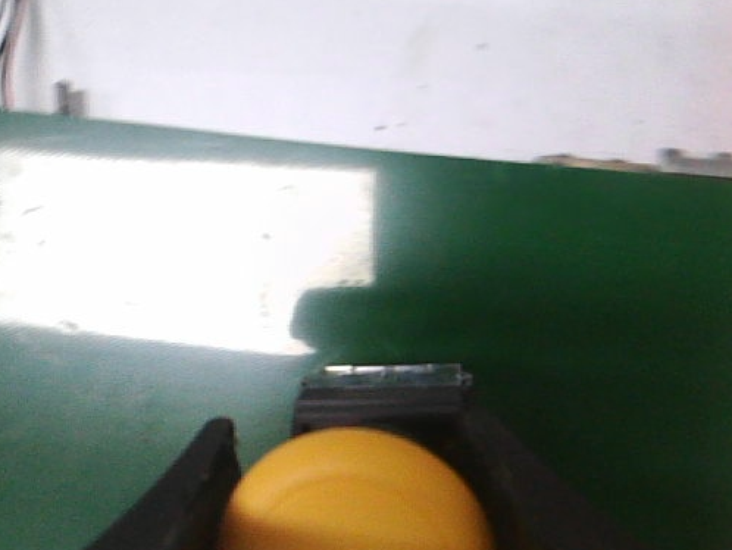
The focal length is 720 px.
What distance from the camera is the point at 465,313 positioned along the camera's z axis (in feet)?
0.66

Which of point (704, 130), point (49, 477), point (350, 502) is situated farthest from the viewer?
point (704, 130)

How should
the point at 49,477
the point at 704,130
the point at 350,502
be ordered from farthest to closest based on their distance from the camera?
the point at 704,130
the point at 49,477
the point at 350,502

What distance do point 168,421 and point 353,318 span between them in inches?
2.31

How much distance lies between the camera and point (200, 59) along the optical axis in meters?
0.28

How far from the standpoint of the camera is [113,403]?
20.0 cm

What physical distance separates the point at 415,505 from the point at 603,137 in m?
0.22

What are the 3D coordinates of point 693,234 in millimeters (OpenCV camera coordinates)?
(90, -11, 203)

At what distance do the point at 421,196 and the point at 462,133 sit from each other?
0.278 ft

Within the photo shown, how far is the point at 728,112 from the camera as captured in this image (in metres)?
0.28

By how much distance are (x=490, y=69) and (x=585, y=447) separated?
14.9 centimetres

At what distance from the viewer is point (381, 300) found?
0.20 m

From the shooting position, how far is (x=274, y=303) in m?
0.20

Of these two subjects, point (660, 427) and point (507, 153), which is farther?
point (507, 153)

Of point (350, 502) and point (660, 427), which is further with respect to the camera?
point (660, 427)

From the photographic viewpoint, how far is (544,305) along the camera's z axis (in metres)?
0.20

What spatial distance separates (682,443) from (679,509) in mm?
18

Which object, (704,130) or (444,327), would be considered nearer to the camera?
(444,327)

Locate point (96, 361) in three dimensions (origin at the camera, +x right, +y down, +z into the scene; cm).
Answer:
(-7.5, 2.4, 20.0)

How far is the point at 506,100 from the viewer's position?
27.9 centimetres

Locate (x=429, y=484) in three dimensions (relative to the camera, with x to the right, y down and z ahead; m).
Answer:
(0.008, 0.026, 0.092)

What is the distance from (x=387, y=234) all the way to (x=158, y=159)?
0.07m

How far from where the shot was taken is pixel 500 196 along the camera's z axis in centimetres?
20.3
